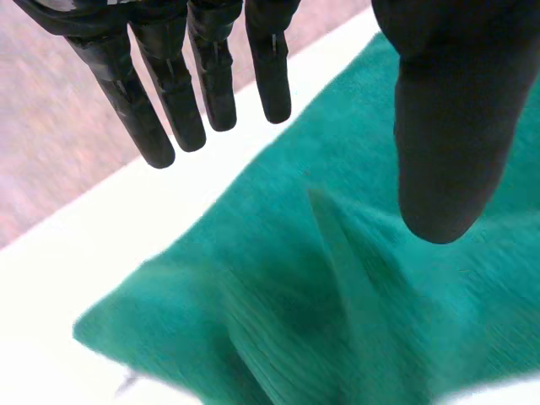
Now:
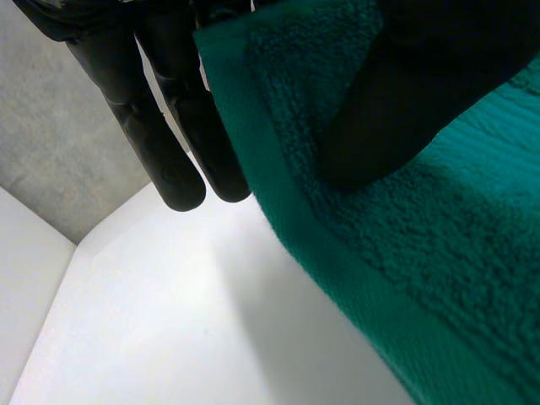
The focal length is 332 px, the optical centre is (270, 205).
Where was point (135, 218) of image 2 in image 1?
[42, 246]
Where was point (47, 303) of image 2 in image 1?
out of view
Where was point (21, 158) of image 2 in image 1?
out of view
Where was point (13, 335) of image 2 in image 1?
out of view
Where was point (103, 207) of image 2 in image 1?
[9, 232]
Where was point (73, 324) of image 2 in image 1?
out of view
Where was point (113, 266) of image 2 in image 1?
[15, 294]
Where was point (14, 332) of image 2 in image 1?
out of view
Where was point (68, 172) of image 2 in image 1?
out of view
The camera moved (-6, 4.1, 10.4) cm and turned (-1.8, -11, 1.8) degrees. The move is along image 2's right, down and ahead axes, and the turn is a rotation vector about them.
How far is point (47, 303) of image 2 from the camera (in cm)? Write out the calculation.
Same point in image 1: out of view, so can't triangulate
Depth by eye ≈ 43.5 cm
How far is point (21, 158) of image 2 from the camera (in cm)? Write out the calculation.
Same point in image 1: out of view, so can't triangulate
Depth by eye ≈ 52.7 cm
